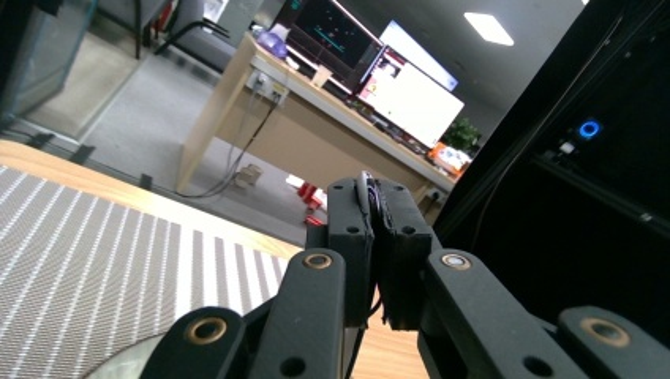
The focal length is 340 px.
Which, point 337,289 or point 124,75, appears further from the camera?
point 124,75

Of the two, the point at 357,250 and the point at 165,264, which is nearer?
the point at 357,250

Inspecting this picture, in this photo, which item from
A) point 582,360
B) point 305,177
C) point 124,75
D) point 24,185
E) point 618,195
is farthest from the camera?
point 124,75

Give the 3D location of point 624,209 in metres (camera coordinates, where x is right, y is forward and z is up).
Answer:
(0.974, 1.132, -0.069)

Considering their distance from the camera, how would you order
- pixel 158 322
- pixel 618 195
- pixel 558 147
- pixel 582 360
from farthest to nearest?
pixel 558 147 > pixel 618 195 > pixel 158 322 > pixel 582 360

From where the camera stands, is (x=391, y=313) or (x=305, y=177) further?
(x=305, y=177)

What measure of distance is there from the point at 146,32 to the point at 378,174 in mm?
2719

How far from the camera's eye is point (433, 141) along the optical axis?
2.194m

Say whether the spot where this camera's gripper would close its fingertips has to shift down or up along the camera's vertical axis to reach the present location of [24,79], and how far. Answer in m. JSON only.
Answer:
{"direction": "up", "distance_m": 0.356}

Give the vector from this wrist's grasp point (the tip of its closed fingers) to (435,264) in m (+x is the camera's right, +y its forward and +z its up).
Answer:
(0.009, -0.045, -0.008)

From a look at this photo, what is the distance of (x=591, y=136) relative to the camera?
1.344 metres

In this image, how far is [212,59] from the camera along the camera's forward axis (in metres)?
3.397

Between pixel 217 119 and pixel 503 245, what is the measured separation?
1.353m

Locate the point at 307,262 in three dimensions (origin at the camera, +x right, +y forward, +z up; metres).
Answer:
(-0.005, 0.069, -0.015)

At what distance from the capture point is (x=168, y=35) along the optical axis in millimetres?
3439

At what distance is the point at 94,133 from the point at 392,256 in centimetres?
187.9

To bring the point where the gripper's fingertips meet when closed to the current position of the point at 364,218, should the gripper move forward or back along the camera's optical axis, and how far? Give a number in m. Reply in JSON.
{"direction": "back", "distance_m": 0.029}

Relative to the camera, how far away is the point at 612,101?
1.330 meters

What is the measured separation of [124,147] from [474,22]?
4.119m

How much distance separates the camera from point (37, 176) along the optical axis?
0.908ft

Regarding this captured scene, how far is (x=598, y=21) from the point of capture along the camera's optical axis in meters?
1.337

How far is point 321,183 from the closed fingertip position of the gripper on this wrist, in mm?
1659

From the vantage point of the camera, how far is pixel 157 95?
7.819 feet

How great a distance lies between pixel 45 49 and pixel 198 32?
245.3 cm

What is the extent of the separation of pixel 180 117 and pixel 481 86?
4.332m

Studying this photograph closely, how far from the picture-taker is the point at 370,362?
1.121ft

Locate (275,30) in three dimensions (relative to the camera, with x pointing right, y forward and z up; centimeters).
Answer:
(-27.3, 162.4, 75.2)
